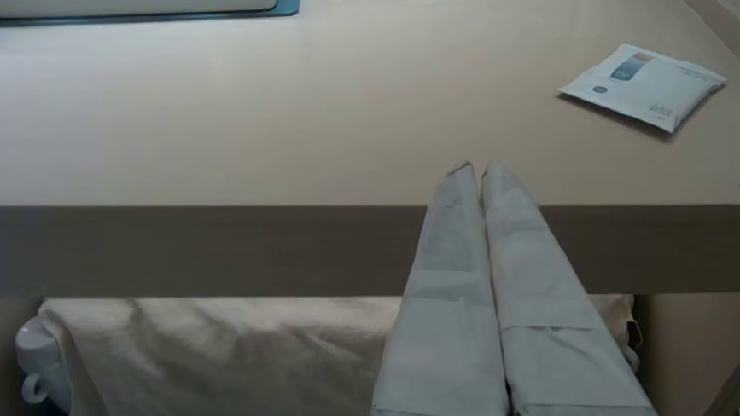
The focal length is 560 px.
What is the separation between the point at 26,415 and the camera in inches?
29.59

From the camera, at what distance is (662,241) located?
373 millimetres

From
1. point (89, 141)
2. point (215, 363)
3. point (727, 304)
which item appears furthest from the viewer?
point (215, 363)

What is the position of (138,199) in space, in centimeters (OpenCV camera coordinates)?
(-15.0, -0.6, 38.7)

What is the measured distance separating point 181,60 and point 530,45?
0.325m

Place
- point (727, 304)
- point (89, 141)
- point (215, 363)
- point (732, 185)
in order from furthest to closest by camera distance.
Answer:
point (215, 363) > point (727, 304) > point (89, 141) > point (732, 185)

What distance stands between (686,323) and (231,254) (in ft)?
1.633

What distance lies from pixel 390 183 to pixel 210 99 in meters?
0.187

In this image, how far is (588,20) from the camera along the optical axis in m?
0.570

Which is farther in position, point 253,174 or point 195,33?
point 195,33

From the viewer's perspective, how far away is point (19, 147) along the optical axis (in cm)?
44.1

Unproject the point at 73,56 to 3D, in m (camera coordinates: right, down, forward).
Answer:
(-0.269, -0.139, 0.548)

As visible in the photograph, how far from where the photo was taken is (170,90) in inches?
19.32

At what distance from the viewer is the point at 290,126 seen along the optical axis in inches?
17.36

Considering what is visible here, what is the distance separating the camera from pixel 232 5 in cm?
59.5

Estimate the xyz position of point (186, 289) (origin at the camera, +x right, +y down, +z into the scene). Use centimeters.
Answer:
(-13.6, 6.2, 43.9)

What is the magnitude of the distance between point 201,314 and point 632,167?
0.537 m

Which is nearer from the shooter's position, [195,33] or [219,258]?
[219,258]

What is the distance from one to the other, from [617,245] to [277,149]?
25.3 centimetres

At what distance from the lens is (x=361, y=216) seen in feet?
1.227

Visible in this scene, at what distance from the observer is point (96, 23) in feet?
1.976

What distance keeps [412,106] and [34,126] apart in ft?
0.957

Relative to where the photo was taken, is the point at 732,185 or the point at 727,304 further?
the point at 727,304
